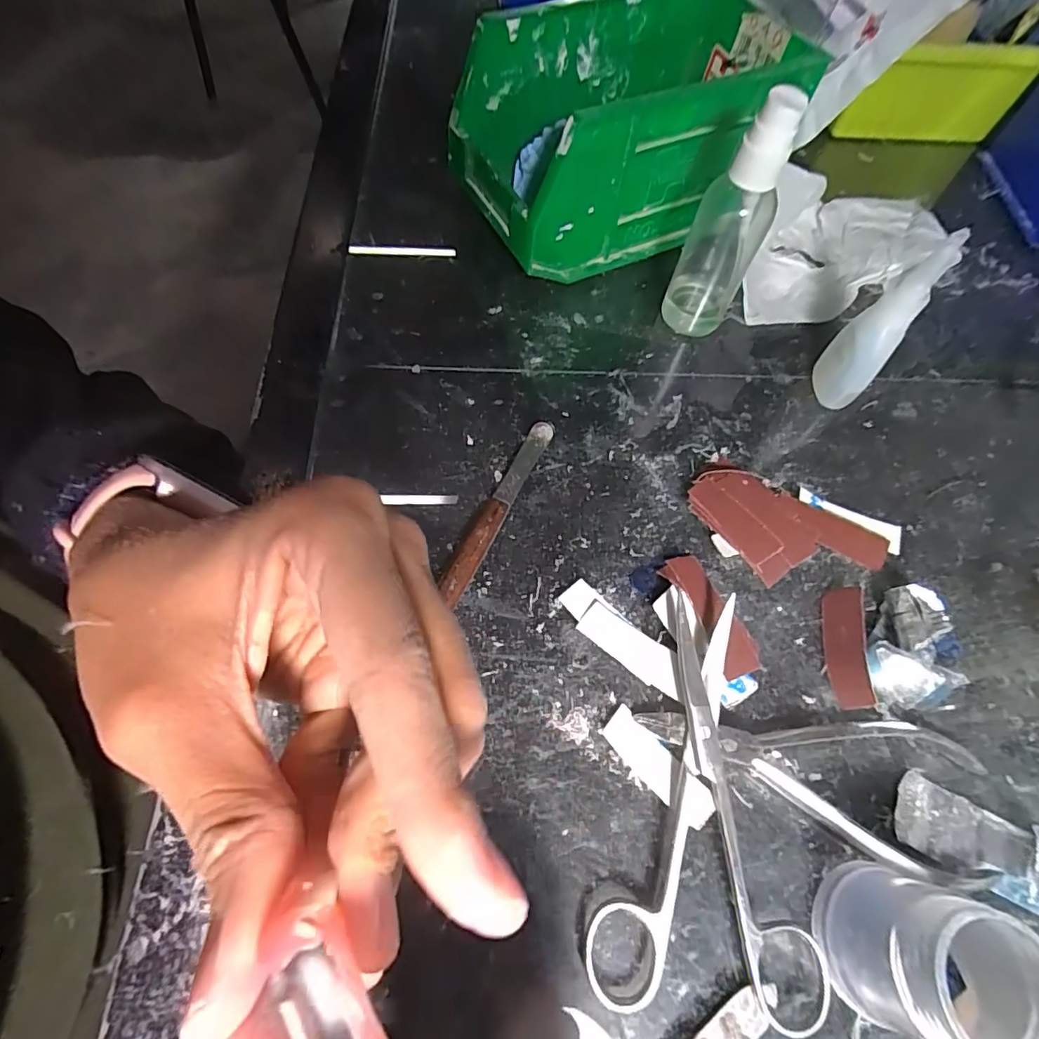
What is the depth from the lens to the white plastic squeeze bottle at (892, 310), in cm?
24.2
